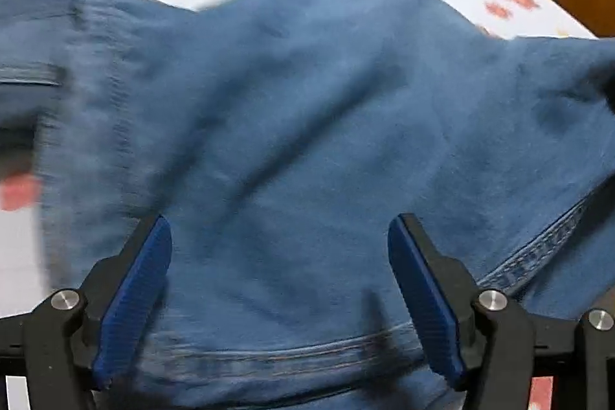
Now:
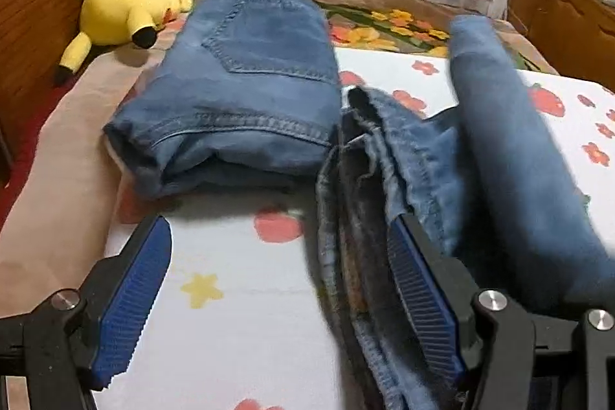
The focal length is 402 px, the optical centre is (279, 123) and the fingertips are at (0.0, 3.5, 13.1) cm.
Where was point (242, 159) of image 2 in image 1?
out of view
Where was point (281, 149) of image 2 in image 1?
out of view
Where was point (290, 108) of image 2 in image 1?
[16, 52]
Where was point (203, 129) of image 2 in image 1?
out of view
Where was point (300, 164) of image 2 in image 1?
[25, 113]
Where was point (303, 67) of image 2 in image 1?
[59, 4]
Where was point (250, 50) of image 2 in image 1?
[14, 3]
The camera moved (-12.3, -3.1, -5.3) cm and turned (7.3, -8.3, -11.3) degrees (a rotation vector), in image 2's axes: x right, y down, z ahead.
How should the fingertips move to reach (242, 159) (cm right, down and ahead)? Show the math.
In image 1: out of view, so can't triangulate
Depth by eye: about 24.5 cm
Right of the camera = (x - centre x) * depth / focal length = (242 - 279) * 24.5 / 402 = -2.3 cm
Down from the camera = (y - centre y) * depth / focal length = (159 - 123) * 24.5 / 402 = 2.2 cm
Offset = (right, down, depth) - fingertips = (-2.3, 2.2, 24.5) - (0.0, 3.5, 13.1) = (-2.3, -1.3, 11.4) cm
Between the fingers? no
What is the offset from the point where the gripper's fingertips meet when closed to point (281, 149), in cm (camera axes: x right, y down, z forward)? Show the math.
In image 1: out of view, so can't triangulate
Depth by eye: about 24.8 cm
Right of the camera = (x - centre x) * depth / focal length = (281 - 279) * 24.8 / 402 = 0.1 cm
Down from the camera = (y - centre y) * depth / focal length = (149 - 123) * 24.8 / 402 = 1.6 cm
Offset = (right, down, depth) - fingertips = (0.1, 1.6, 24.8) - (0.0, 3.5, 13.1) = (0.1, -1.9, 11.7) cm
Between the fingers? no
